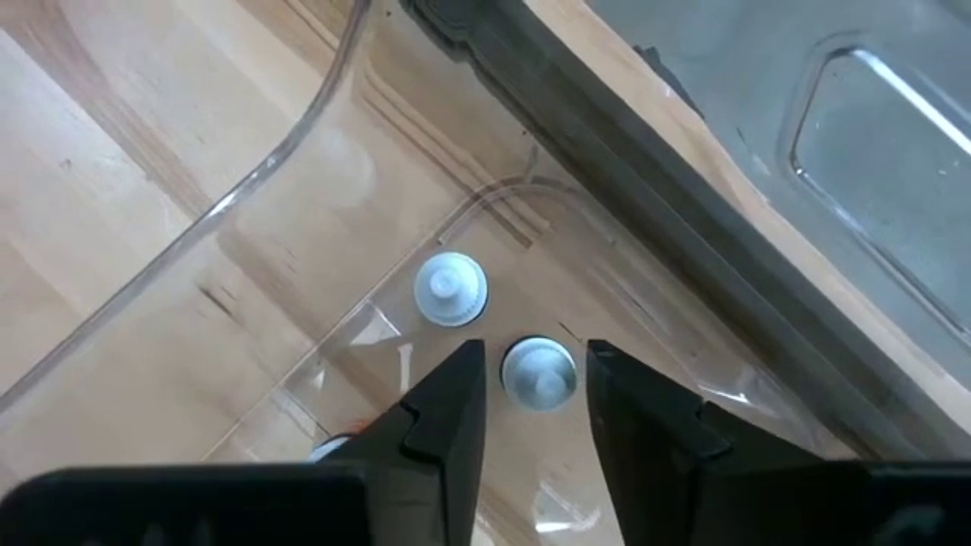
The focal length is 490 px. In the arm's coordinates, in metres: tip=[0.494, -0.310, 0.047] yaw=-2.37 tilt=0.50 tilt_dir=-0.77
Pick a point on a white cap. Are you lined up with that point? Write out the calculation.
White cap: pixel (449, 281)
Where the gripper would land: (541, 357)
Offset right in the picture ≈ -0.019 m
Offset up in the picture ≈ 0.016 m
Picture right, in the arm's axes = (cos(yaw), sin(yaw)) = (cos(-2.37), sin(-2.37)) = (-0.717, -0.697)
Picture up, in the arm's axes = (-sin(yaw), cos(yaw)) = (0.697, -0.717)
Move = offset right × picture right + offset up × picture up = -0.019 × (-0.717, -0.697) + 0.016 × (0.697, -0.717) = (0.025, 0.002) m
New position = tip + move = (0.494, -0.310) + (0.025, 0.002) = (0.519, -0.308) m
Distance to move = √(0.025² + 0.002²) = 0.025 m
Lined up (within 0.02 m)? 0.025 ≥ 0.02, so no
